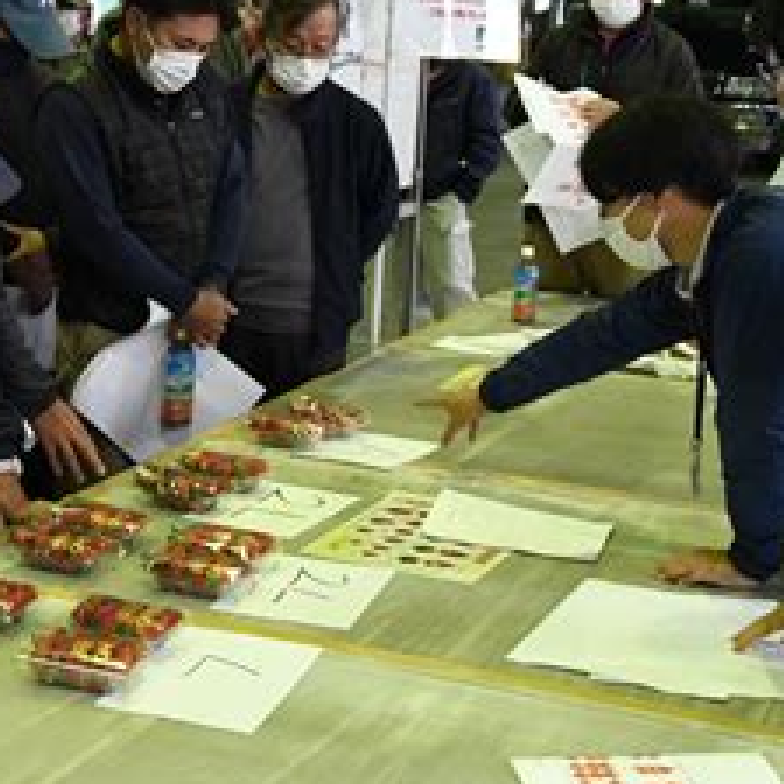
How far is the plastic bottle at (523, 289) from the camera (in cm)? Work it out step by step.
Endpoints: (527, 243), (523, 324)
Actual size ≈ 20.1 cm
Apparent size = √((527 - 523)² + (324 - 243)²) = 81 px
Focal length ≈ 1580 px
Depth = focal length × actual size / apparent size = 1580 × 20.1 / 81 = 392.1 cm
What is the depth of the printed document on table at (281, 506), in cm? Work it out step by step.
Endpoints: (202, 516), (359, 499)
Actual size ≈ 23.5 cm
Apparent size = √((359 - 202)² + (516 - 499)²) = 158 px
Depth = focal length × actual size / apparent size = 1580 × 23.5 / 158 = 235.0 cm
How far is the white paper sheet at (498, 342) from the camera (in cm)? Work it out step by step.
Endpoints: (431, 344), (546, 335)
Actual size ≈ 25.8 cm
Apparent size = √((546 - 431)² + (344 - 335)²) = 115 px
Depth = focal length × actual size / apparent size = 1580 × 25.8 / 115 = 354.5 cm
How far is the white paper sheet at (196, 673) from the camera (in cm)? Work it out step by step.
Endpoints: (98, 703), (320, 650)
Actual size ≈ 25.2 cm
Apparent size = √((320 - 98)² + (703 - 650)²) = 228 px
Depth = focal length × actual size / apparent size = 1580 × 25.2 / 228 = 174.6 cm
